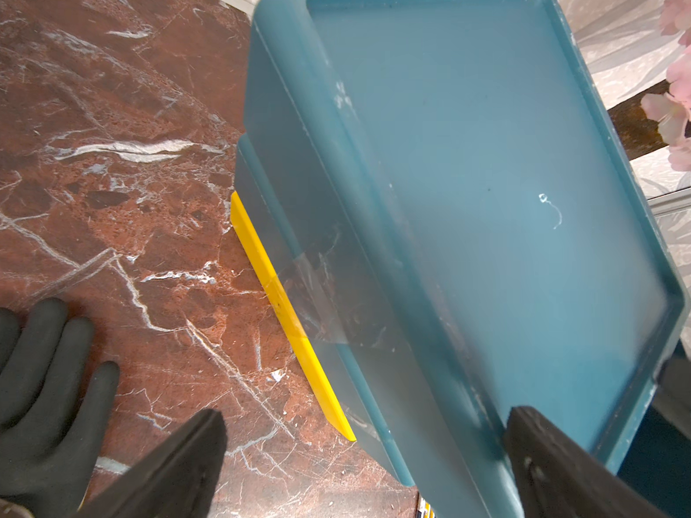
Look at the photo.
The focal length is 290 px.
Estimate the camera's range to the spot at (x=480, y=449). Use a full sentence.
The camera depth at the spot at (x=480, y=449) is 94 millimetres.

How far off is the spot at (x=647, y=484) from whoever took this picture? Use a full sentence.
From the lens, the spot at (x=647, y=484) is about 179 millimetres away.

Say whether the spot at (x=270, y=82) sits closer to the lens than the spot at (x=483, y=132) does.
yes

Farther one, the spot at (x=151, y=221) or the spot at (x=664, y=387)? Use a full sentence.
Measured from the camera, the farther of the spot at (x=151, y=221) and the spot at (x=664, y=387) is the spot at (x=151, y=221).

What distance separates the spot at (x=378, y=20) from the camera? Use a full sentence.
From the lens, the spot at (x=378, y=20) is about 110 millimetres away.

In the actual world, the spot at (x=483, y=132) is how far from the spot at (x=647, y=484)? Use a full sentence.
From the spot at (x=483, y=132) to the spot at (x=647, y=484) it is 238 millimetres.

